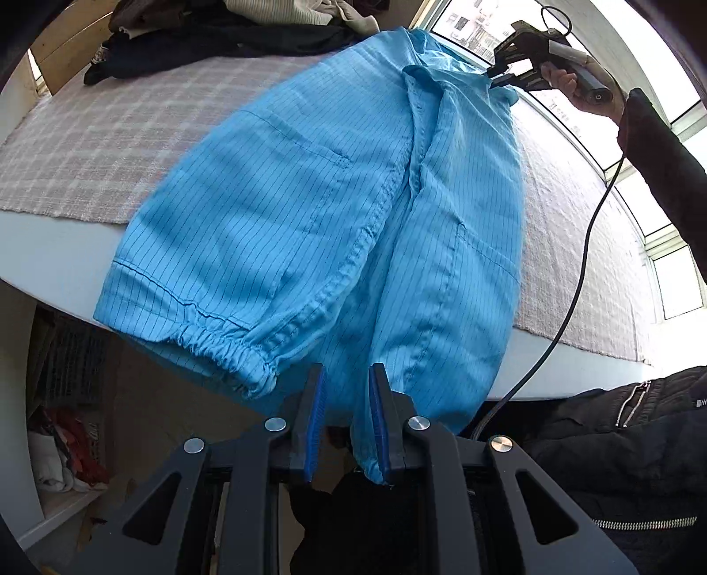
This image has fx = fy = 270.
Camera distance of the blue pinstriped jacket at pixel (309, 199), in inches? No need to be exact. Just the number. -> 6
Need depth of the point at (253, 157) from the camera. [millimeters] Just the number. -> 148
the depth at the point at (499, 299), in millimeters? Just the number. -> 163
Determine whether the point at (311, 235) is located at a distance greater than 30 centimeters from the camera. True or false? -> false
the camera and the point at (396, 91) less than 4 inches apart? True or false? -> false
